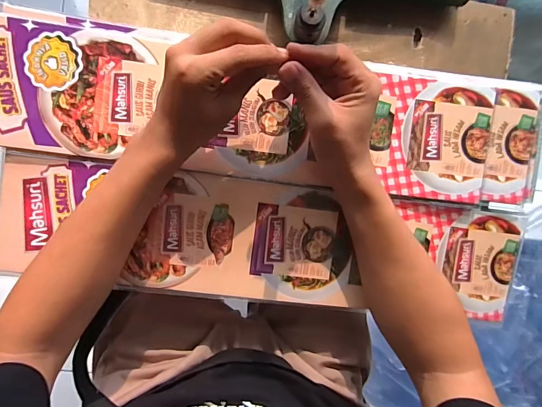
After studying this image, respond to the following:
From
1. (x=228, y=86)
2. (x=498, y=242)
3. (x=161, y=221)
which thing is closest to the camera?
(x=228, y=86)

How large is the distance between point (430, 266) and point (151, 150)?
284 mm

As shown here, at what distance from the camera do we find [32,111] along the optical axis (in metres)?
0.381

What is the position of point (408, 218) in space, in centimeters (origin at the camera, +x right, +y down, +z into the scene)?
(15.7, 1.7, 42.9)

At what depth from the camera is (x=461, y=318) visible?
37.1 centimetres

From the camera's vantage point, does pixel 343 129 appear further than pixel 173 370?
No

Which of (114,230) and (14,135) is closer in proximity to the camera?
(114,230)

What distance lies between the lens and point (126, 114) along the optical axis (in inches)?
15.41

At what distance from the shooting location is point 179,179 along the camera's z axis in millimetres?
403

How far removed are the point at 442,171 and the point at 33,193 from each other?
438 millimetres

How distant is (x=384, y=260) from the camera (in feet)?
1.206

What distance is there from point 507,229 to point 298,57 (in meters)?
0.322

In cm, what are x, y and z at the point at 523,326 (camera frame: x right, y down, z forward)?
(74.1, 35.9, 110.9)

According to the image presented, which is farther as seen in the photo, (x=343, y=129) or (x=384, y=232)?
(x=384, y=232)

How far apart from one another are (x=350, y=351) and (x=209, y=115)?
35.0 cm

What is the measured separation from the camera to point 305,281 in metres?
0.423

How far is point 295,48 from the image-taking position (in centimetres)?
31.0

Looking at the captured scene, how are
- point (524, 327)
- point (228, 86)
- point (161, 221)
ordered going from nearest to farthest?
1. point (228, 86)
2. point (161, 221)
3. point (524, 327)

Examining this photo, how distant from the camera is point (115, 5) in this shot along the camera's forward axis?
0.416m

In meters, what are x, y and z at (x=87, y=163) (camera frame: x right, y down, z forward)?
(-0.191, -0.042, 0.392)

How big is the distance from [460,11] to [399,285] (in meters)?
0.333

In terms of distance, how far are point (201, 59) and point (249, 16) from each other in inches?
7.16

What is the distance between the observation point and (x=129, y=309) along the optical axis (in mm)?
498
